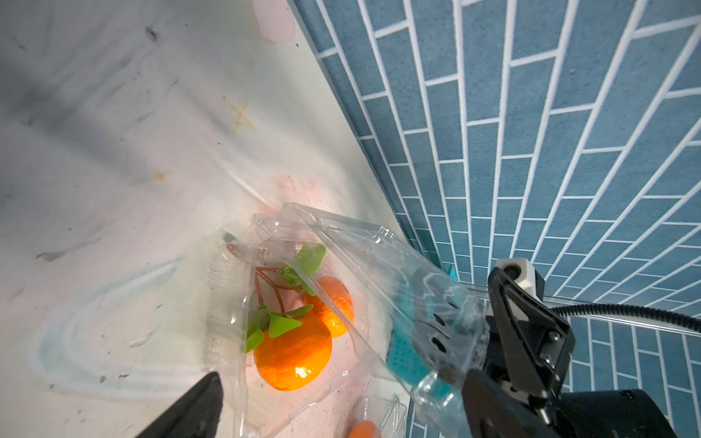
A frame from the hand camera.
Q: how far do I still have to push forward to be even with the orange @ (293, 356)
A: 59 mm more.
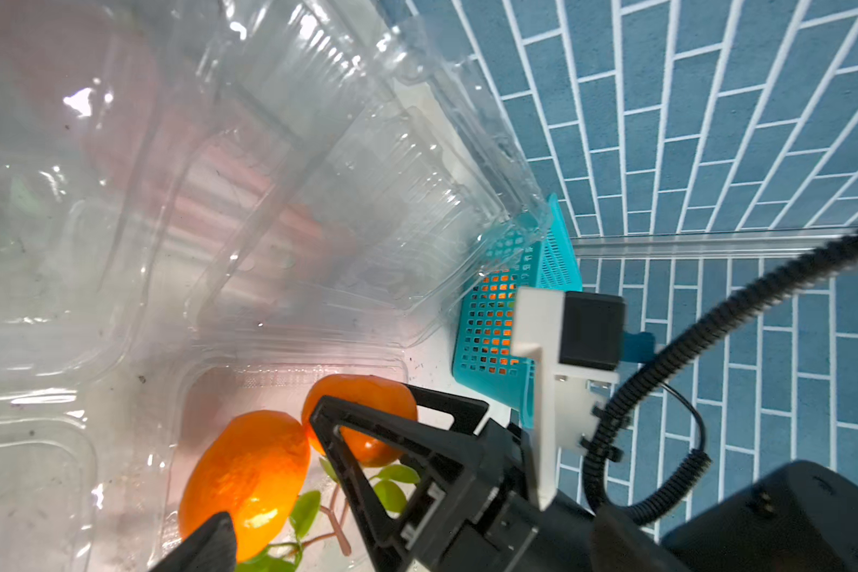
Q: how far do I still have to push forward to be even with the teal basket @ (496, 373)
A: 280 mm more.
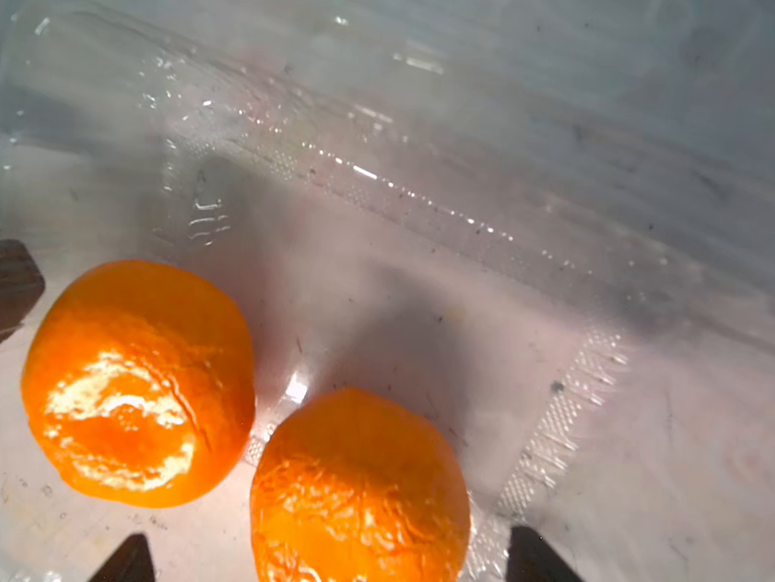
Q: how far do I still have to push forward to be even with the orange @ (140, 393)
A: 32 mm more.
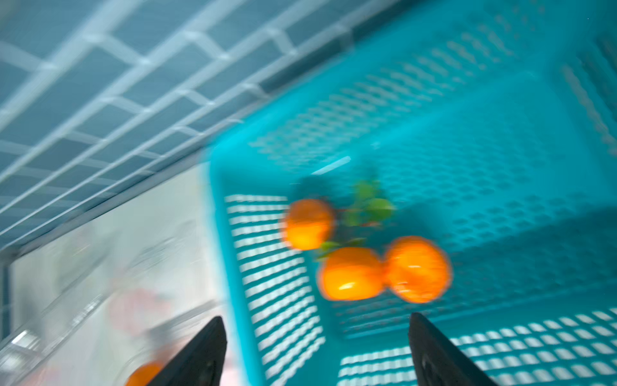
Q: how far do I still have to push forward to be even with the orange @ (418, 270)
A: 85 mm more.
